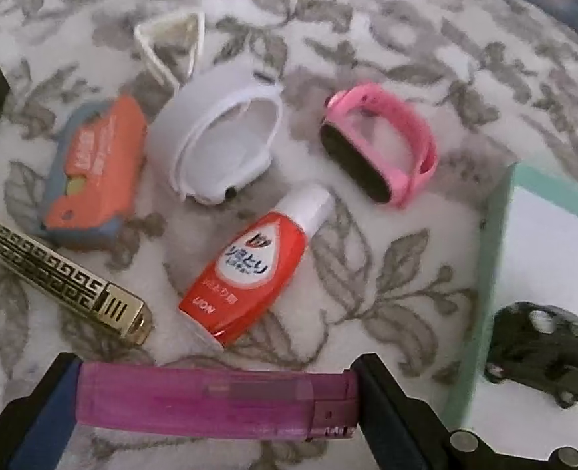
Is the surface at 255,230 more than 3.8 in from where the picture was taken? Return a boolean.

True

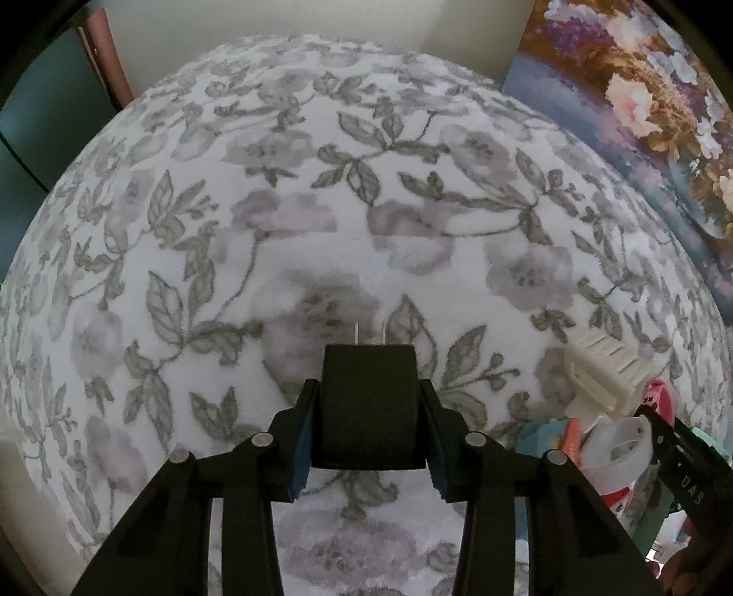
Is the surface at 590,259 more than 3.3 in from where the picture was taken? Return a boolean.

True

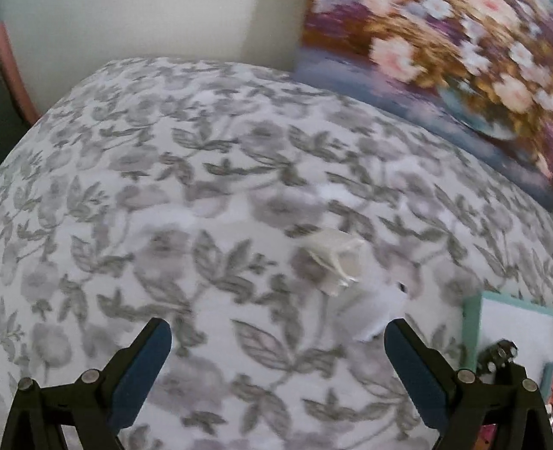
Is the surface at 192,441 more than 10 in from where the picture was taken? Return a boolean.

False

